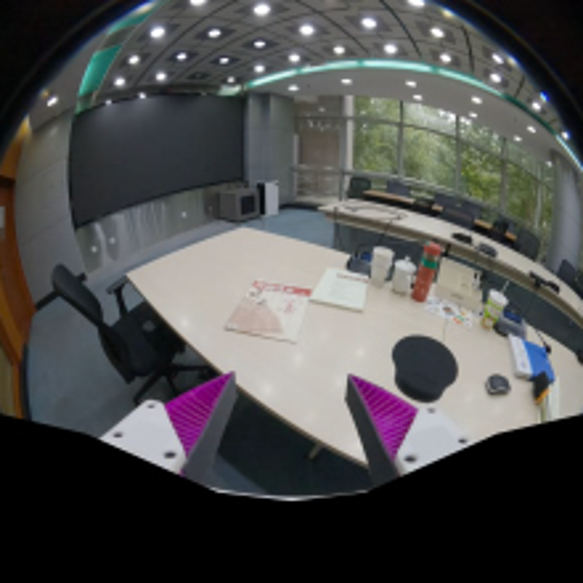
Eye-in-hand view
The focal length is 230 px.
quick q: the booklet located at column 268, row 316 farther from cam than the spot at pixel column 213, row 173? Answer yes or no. No.
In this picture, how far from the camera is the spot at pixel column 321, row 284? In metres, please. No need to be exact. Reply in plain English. From the viewpoint of this photo, the spot at pixel column 321, row 284 is 0.86 metres away.
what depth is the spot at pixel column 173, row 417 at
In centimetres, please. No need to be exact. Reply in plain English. Along the camera's viewing axis, the spot at pixel column 173, row 417 is 9 centimetres out.
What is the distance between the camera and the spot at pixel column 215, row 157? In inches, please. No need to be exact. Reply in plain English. From where the picture was taken, the spot at pixel column 215, row 157 is about 150 inches away.
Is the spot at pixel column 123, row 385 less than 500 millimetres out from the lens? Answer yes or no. No.
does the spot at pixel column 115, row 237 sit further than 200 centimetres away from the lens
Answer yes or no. Yes.
